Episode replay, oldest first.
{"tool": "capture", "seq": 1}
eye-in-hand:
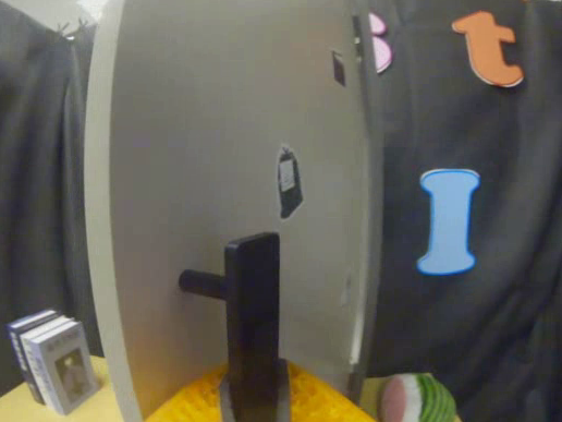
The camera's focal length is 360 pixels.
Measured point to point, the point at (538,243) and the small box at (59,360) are one thousand two hundred eighty-two millimetres apart.
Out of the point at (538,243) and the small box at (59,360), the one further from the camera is the point at (538,243).
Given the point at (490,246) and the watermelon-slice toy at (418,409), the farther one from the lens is the point at (490,246).
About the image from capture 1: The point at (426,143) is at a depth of nine hundred two millimetres.
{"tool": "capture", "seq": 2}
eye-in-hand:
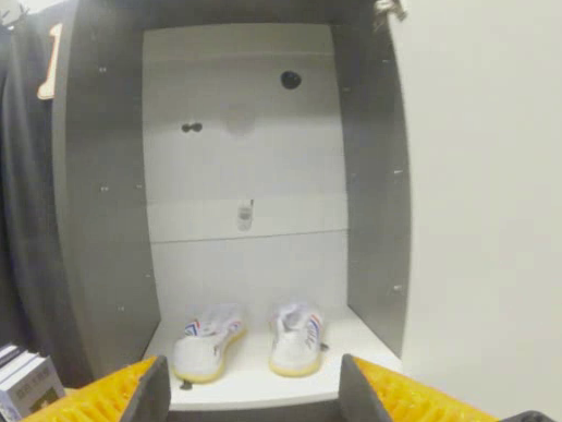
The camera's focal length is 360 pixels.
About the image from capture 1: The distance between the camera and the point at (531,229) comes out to eight hundred forty-five millimetres.
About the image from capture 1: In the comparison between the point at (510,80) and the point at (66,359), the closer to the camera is the point at (66,359).
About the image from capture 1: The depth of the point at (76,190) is nine hundred sixty millimetres.
